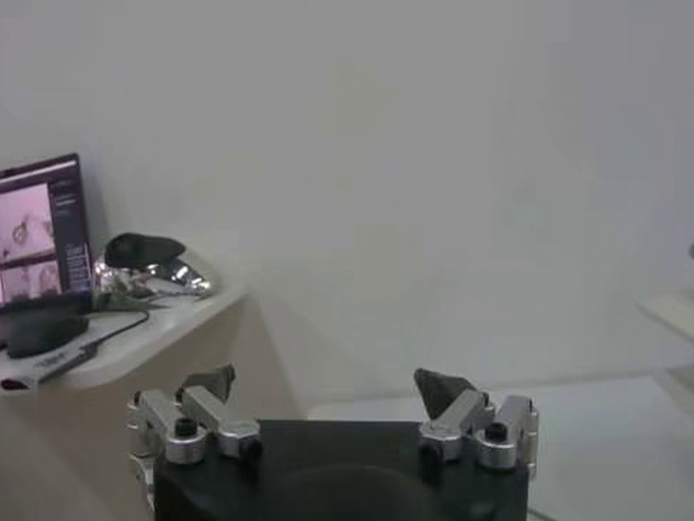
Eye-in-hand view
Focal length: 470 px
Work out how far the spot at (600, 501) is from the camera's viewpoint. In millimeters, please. 450
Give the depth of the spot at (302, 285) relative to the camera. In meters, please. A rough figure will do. 0.72
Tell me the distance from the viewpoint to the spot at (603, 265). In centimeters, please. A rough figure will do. 66
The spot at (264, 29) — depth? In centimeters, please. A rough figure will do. 67
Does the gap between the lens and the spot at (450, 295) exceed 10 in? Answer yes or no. yes
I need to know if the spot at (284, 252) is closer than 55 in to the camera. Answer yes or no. yes
